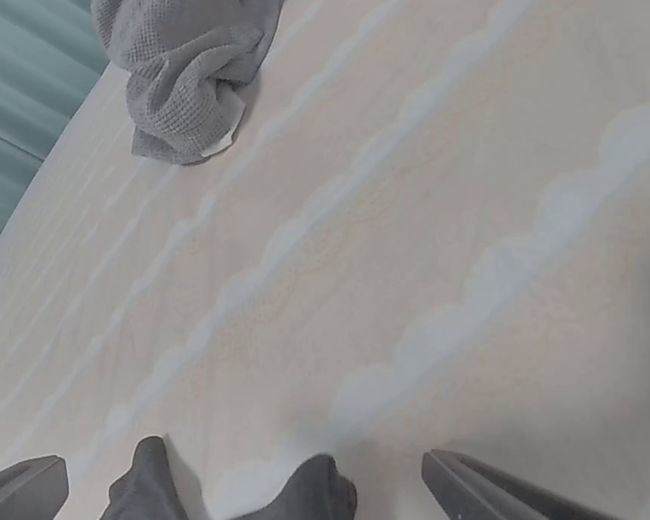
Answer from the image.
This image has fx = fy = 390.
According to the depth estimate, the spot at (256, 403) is 145 mm from the camera.
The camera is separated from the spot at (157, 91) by 209 mm.
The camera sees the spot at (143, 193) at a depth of 297 mm.
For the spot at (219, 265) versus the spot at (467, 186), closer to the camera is the spot at (467, 186).
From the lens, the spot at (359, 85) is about 188 mm away.
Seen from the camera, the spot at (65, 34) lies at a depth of 1056 mm.
